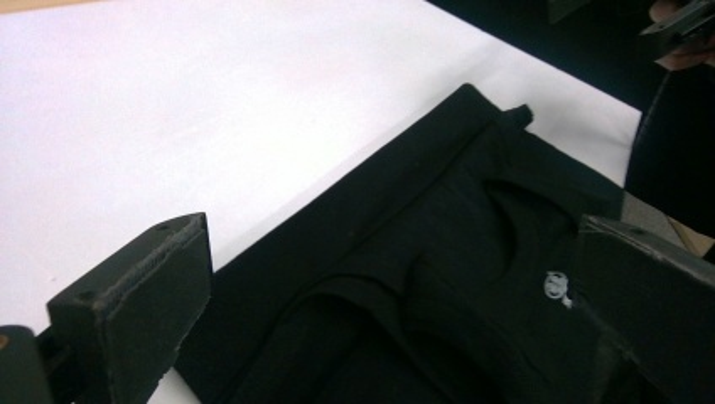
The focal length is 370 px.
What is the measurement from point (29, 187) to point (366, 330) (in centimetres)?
20.6

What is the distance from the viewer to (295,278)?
208 millimetres

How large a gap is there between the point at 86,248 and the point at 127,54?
0.636ft

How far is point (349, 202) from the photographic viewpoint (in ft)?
0.836

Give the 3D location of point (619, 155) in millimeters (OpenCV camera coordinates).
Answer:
(295, -53, 409)

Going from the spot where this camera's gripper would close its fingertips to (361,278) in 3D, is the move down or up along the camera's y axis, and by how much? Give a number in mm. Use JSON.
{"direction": "down", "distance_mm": 34}

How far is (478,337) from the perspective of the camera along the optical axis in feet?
0.610

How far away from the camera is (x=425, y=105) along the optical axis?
1.222ft

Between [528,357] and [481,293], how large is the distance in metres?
0.044

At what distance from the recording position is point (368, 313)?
0.192 meters

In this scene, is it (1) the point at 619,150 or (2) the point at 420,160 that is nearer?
(2) the point at 420,160

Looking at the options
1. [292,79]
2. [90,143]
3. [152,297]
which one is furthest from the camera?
[292,79]

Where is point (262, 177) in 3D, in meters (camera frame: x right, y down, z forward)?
(-0.066, -0.017, 0.254)

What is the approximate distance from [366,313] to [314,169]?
0.396 feet

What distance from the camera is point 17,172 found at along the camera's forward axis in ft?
0.689

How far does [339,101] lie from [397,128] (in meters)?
0.058

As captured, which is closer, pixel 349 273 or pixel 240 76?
pixel 349 273

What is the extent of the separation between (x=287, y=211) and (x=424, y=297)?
0.104 meters

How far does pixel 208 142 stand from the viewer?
26.3 cm

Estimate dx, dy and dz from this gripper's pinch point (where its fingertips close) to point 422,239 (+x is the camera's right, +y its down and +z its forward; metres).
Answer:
(0.034, 0.018, 0.131)

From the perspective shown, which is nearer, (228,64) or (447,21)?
(228,64)

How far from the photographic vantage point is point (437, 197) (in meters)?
0.274

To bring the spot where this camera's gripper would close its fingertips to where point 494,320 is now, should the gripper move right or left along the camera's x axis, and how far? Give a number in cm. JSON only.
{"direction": "right", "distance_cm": 7.5}

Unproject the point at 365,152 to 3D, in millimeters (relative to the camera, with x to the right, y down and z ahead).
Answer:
(6, -41, 299)

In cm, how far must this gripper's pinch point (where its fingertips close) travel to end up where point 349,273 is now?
9.1

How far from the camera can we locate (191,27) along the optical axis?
1.175 ft

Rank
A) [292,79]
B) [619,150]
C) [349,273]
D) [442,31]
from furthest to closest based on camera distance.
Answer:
[442,31] → [619,150] → [292,79] → [349,273]
